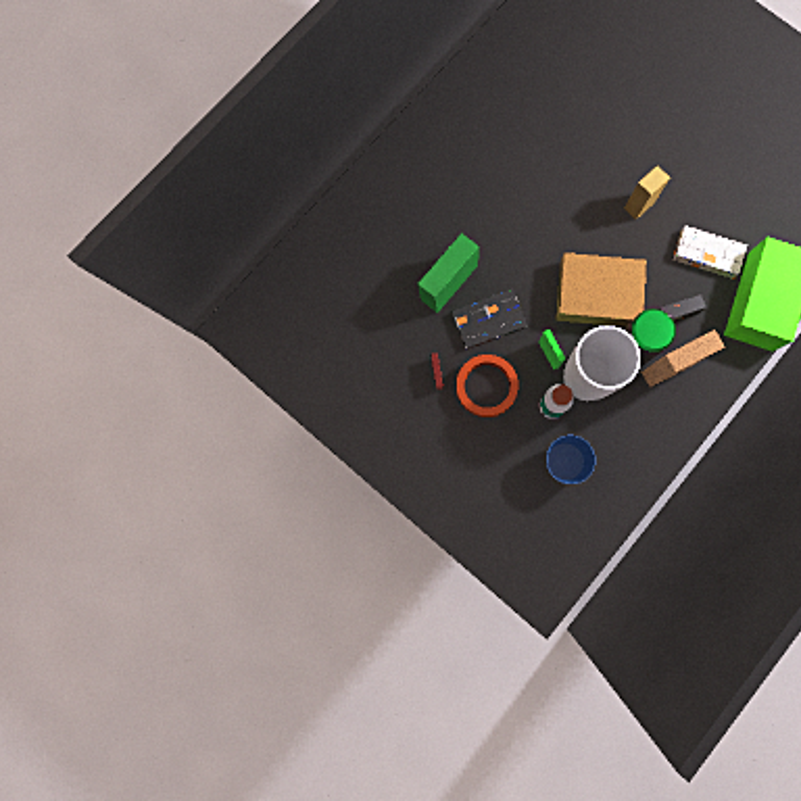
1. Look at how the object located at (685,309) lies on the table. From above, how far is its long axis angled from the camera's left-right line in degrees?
17°
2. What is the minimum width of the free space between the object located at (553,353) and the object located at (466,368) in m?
0.06 m
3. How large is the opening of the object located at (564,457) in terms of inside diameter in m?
0.07 m
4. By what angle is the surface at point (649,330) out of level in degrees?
1°
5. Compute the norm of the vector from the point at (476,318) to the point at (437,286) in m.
0.10 m
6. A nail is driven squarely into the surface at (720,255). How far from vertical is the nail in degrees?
1°
